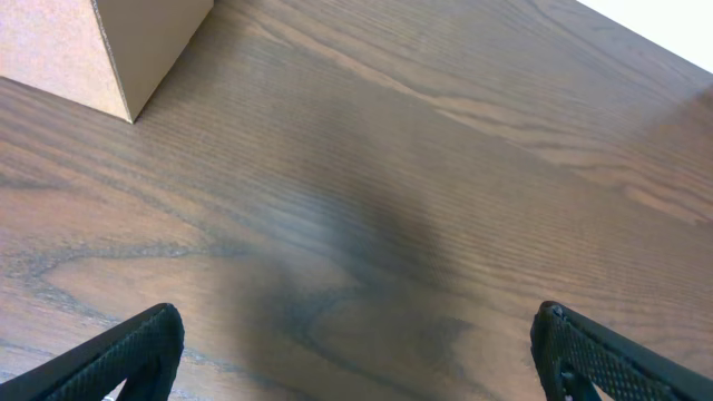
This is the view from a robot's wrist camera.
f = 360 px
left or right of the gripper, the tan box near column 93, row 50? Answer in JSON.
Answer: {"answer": "left"}
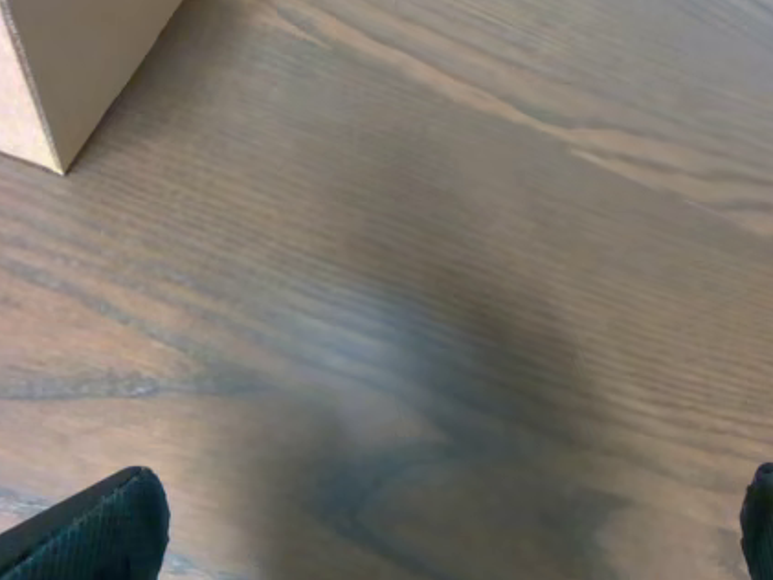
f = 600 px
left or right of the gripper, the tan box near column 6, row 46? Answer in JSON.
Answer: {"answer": "left"}
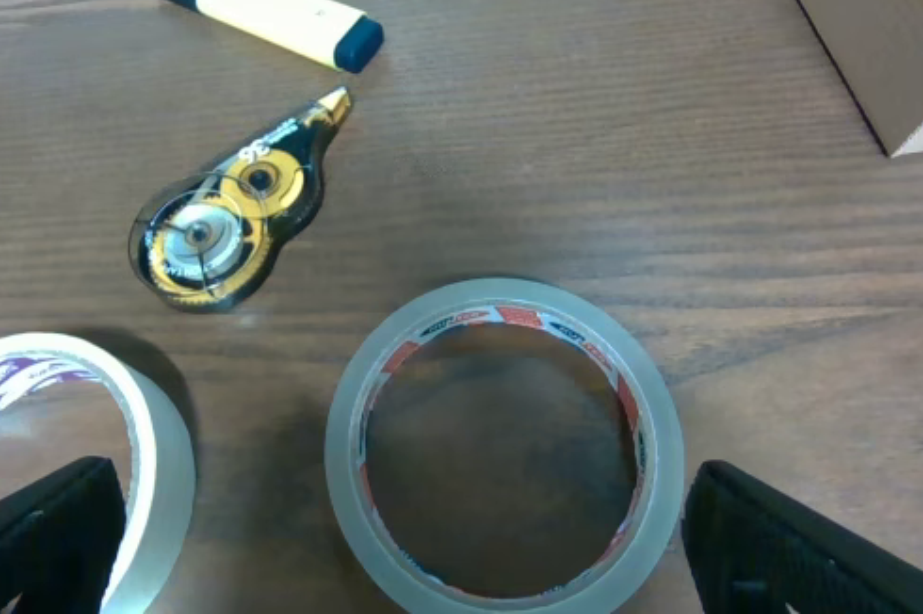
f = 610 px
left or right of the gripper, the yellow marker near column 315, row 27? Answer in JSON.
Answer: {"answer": "left"}
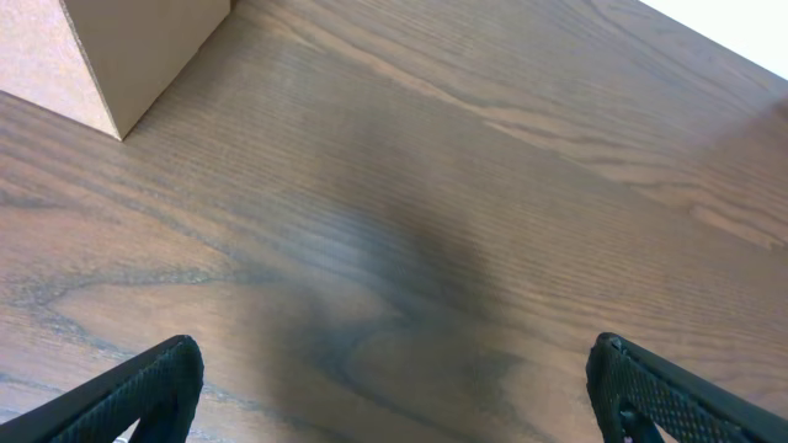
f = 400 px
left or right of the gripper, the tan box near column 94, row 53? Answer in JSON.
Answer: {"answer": "left"}
